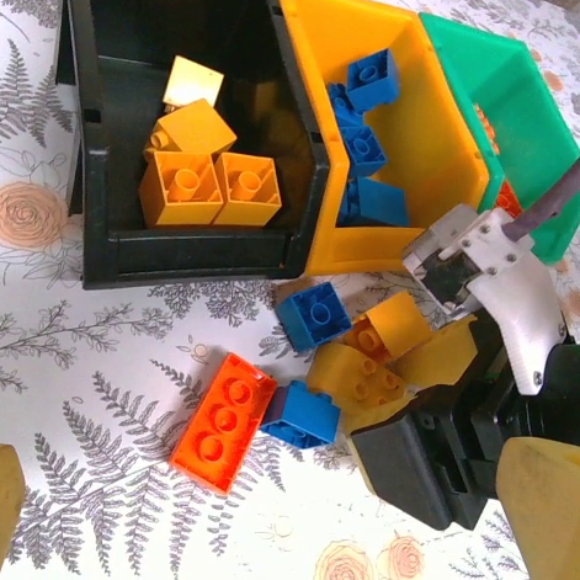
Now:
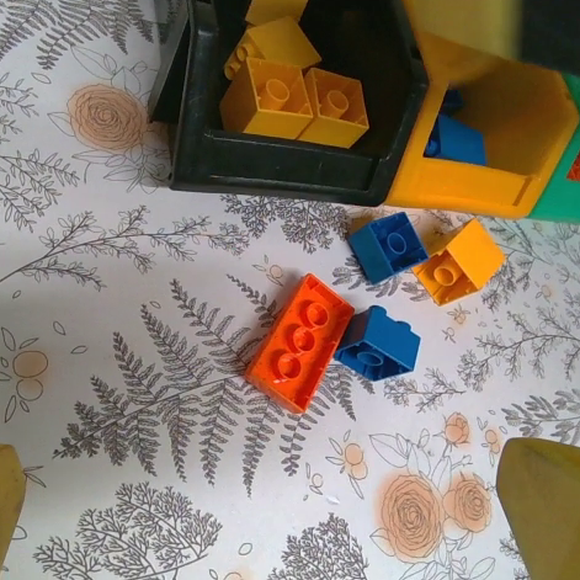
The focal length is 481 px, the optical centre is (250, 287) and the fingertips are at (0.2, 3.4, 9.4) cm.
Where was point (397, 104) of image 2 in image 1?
[305, 182]
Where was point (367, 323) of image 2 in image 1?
[285, 401]
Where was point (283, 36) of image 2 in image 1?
[196, 120]
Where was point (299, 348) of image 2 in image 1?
[221, 429]
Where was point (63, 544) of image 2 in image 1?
out of view
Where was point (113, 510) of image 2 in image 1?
out of view
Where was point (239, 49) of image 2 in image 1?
[152, 137]
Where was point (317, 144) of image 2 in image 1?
[231, 226]
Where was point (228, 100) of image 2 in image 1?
[145, 186]
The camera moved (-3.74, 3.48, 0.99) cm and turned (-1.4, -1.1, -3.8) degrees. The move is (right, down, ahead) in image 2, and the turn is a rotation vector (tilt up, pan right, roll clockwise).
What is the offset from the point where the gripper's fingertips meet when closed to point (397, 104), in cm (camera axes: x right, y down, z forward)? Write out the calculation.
Same point in image 1: (305, 182)
Lens distortion: small
Corrected for the turn = (305, 182) rotated by (1.4, 1.1, 3.8) degrees = (322, 174)
Parallax in x = 322 - 397 = -75 px
Pixels from centre = 322 - 250 = 72 px
Depth = (focal length * move right - pixels from centre * move ahead) / parallax = (481 * (-3.74) - 72 * 0.99) / (-75) = (-1798.94 - 71.28) / (-75) = -1870.22 / (-75) = 24.9 cm
Right of the camera = (x - centre x) * depth / focal length = (397 - 250) * 24.9 / 481 = 7.6 cm
Down from the camera = (y - centre y) * depth / focal length = (104 - 287) * 24.9 / 481 = -9.5 cm
Offset = (right, down, depth) - fingertips = (7.6, -9.5, 24.9) - (0.2, 3.4, 9.4) = (7.4, -12.9, 15.5) cm
Between the fingers? no
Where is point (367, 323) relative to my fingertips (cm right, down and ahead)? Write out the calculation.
Same point in image 1: (285, 401)
Lens distortion: small
Corrected for the turn = (285, 401) rotated by (1.4, 1.1, 3.8) degrees = (287, 391)
Parallax in x = 287 - 367 = -80 px
Pixels from centre = 287 - 250 = 37 px
Depth = (focal length * move right - pixels from centre * move ahead) / parallax = (481 * (-3.74) - 37 * 0.99) / (-80) = (-1798.94 - 36.63) / (-80) = -1835.57 / (-80) = 22.9 cm
Right of the camera = (x - centre x) * depth / focal length = (367 - 250) * 22.9 / 481 = 5.6 cm
Down from the camera = (y - centre y) * depth / focal length = (323 - 287) * 22.9 / 481 = 1.7 cm
Offset = (right, down, depth) - fingertips = (5.6, 1.7, 22.9) - (0.2, 3.4, 9.4) = (5.4, -1.7, 13.5) cm
Between the fingers? no
